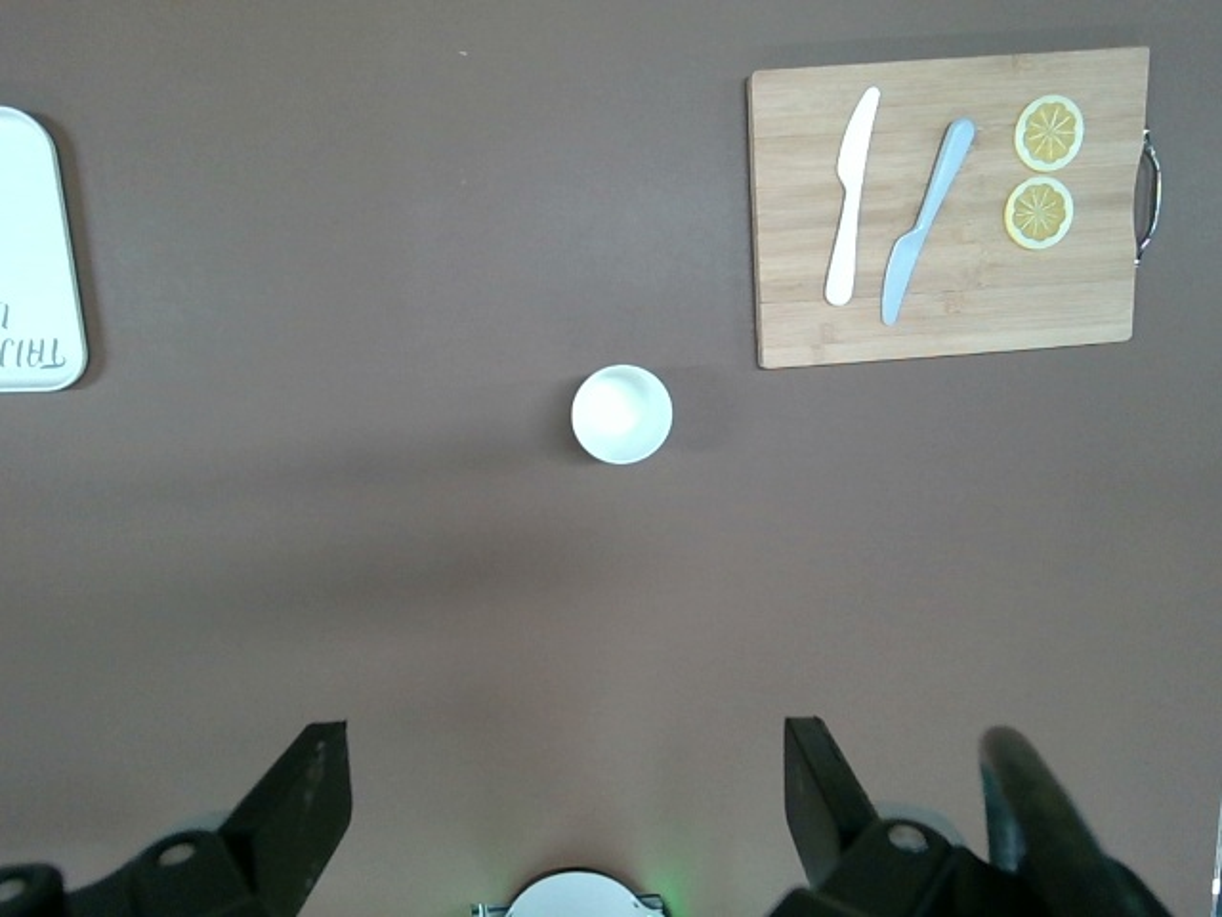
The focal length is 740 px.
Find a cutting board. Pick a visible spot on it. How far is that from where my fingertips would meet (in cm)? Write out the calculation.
Where the fingertips would meet: at (566, 730), depth ≈ 16.4 cm
Cutting board: at (986, 295), depth ≈ 62.9 cm
Forward = object depth - fingertip depth = 62.9 - 16.4 = 46.5 cm
Right of the fingertips ≈ 32.8 cm
Down from the fingertips ≈ -20.2 cm
Straight-line distance = √(forward² + right² + down²) = √(46.5² + 32.8² + (-20.2)²) = 60.4 cm
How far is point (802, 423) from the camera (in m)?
0.654
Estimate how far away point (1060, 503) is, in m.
0.677
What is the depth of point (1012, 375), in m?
0.653
